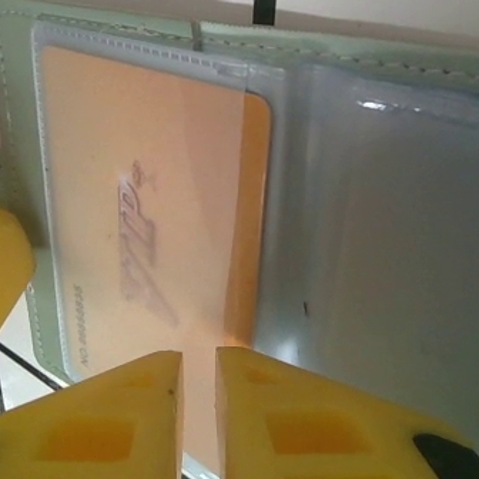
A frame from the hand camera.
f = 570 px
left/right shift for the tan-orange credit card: 0.8 centimeters to the left
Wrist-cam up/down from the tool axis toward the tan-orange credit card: Up
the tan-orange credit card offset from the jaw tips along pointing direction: 2.6 centimeters
